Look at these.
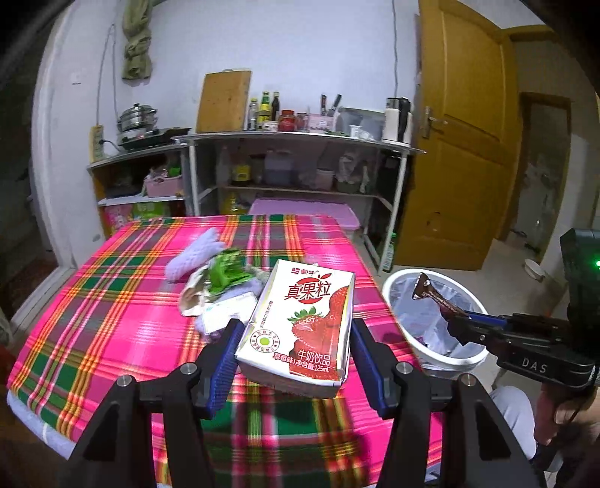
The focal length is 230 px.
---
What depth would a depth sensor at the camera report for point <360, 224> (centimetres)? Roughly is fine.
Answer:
157 cm.
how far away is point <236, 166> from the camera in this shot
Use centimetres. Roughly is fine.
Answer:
123 cm.
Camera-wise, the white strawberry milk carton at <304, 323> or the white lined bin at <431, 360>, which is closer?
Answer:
The white strawberry milk carton.
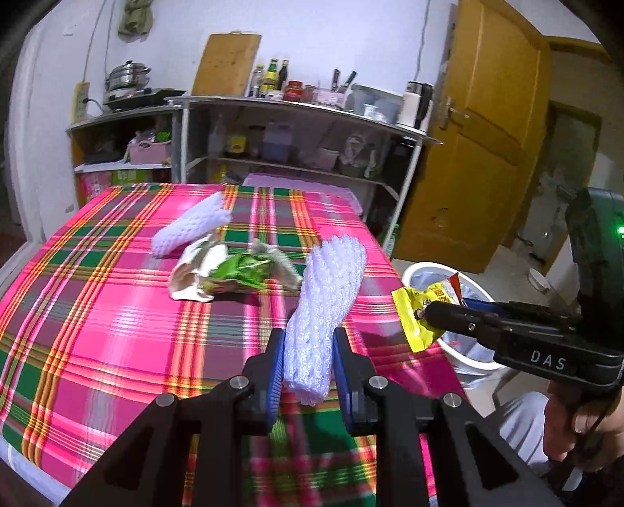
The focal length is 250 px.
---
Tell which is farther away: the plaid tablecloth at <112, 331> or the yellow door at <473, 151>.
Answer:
The yellow door.
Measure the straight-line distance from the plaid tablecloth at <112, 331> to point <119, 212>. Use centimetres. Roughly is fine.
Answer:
29 cm.
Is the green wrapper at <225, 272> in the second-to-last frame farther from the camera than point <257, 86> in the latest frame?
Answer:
No.
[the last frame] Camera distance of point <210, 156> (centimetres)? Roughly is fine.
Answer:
117 cm.
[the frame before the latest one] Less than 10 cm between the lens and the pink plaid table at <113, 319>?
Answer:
No.
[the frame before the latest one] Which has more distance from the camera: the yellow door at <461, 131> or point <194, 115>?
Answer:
Point <194, 115>.
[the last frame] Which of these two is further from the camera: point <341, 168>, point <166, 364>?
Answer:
Point <341, 168>.
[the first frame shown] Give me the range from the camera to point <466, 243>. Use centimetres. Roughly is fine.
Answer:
127 cm.
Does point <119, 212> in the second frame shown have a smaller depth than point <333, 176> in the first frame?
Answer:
Yes.
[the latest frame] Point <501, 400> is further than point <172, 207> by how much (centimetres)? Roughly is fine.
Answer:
24 cm.
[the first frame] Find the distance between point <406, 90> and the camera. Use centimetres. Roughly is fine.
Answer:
107 cm.
